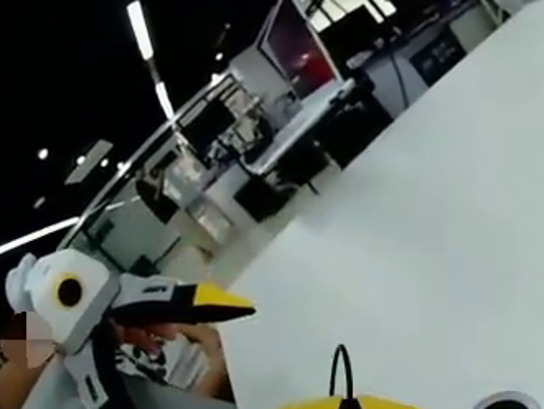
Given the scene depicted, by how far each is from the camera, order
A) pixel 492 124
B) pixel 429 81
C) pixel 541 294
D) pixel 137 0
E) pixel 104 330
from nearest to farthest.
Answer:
pixel 541 294
pixel 104 330
pixel 492 124
pixel 429 81
pixel 137 0

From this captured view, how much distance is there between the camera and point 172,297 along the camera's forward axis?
0.261 metres

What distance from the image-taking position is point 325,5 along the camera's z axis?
153.54 inches

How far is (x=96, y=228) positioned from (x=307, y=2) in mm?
4578

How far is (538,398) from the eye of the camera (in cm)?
11.3

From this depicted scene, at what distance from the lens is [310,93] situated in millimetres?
824

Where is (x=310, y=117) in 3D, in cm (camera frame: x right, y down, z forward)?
(7.1, -16.7, 65.7)

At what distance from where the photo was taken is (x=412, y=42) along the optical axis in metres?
1.800

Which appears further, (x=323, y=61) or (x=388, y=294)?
(x=323, y=61)

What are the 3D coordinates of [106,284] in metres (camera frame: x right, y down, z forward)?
(-0.139, 0.061, 0.258)

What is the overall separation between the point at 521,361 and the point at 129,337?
32.2 cm

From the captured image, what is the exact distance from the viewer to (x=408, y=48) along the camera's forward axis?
5.935 feet

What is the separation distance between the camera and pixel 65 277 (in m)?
0.233

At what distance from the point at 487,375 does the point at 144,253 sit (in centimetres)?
563.6

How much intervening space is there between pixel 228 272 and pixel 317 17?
11.047 feet

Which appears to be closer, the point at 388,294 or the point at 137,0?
the point at 388,294

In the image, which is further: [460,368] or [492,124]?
[492,124]

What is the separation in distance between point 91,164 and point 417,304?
5.087 metres

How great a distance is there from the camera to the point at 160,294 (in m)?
0.267

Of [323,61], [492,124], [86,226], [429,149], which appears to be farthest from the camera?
[86,226]

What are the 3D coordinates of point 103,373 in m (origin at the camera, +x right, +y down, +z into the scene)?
(-0.137, 0.123, 0.224)

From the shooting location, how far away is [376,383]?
0.207 m

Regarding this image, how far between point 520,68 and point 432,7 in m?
2.278
